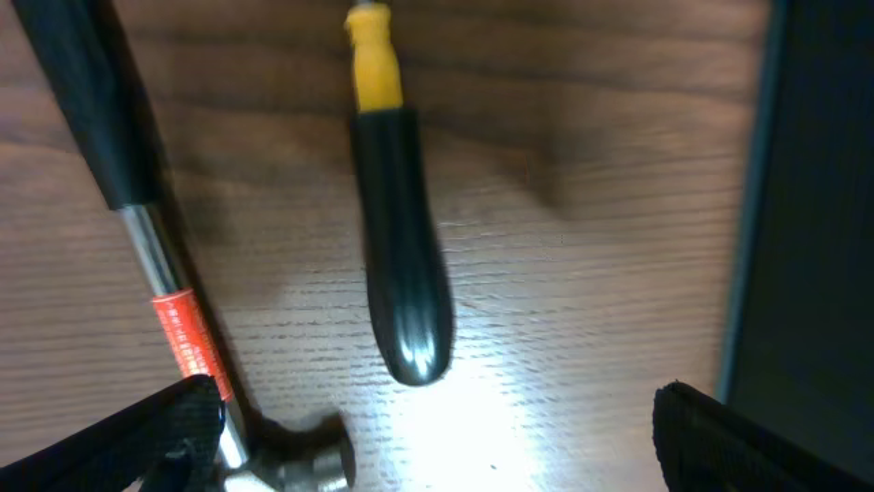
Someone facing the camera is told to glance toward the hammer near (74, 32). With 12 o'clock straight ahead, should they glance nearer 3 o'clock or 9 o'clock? 3 o'clock
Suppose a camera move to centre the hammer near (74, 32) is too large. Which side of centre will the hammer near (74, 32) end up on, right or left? Right
